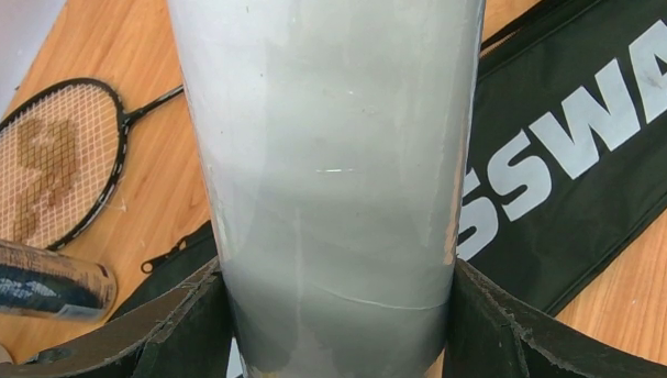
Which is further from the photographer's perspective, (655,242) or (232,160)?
(655,242)

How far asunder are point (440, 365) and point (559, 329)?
4.6 cm

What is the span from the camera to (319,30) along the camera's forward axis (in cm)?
7.8

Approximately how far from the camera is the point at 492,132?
32.7cm

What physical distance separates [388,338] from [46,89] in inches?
22.45

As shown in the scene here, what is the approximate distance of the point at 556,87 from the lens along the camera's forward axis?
317 mm

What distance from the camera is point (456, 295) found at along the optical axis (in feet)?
0.406

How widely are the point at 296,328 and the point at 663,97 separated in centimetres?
28.7

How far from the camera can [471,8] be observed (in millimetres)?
85

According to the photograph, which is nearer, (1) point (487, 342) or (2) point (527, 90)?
(1) point (487, 342)

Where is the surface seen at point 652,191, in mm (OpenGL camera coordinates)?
(187, -2, -272)

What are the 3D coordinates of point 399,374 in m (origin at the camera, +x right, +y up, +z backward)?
(0.016, -0.045, -0.114)

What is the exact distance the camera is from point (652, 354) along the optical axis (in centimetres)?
25.3

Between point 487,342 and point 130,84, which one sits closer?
point 487,342

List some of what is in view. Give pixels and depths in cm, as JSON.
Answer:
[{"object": "tube", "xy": [333, 163], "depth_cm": 8.8}]

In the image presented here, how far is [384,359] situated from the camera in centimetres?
11.0

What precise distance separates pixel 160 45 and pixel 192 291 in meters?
0.458

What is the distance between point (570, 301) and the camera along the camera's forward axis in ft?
0.910
